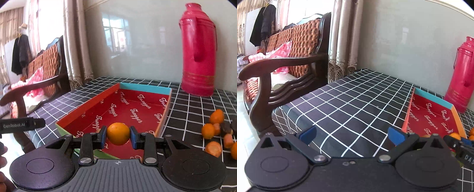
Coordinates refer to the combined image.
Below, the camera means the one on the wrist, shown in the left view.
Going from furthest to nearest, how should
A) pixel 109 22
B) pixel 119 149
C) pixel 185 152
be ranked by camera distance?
pixel 109 22
pixel 119 149
pixel 185 152

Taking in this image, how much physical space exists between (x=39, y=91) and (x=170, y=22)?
47.08 inches

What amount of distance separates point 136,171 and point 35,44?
7.096ft

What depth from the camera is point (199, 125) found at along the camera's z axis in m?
0.201

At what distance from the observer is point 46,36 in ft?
3.756

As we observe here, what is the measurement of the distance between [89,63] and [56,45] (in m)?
0.375

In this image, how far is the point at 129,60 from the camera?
0.580 metres

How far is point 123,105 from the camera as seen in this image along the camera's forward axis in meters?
0.327

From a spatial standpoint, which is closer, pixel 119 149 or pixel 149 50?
pixel 119 149

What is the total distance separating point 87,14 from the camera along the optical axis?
58.0 centimetres

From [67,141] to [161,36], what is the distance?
0.547 metres

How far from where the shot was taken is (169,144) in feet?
0.235

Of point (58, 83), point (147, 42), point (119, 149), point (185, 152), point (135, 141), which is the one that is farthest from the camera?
point (58, 83)

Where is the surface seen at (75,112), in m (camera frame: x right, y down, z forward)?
(-0.089, 0.022, 0.218)

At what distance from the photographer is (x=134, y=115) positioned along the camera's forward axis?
10.79 inches

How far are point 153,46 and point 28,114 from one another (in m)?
0.867

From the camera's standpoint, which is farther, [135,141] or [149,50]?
[149,50]

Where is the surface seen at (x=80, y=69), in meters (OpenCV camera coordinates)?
(-0.248, -0.216, 0.677)

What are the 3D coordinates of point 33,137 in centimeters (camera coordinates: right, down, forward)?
(-23.7, 10.1, 23.1)

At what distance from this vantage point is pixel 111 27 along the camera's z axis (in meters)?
0.543

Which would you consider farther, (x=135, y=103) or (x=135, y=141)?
(x=135, y=103)

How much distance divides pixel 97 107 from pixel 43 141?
165mm

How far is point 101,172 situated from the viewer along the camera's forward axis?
0.047 metres
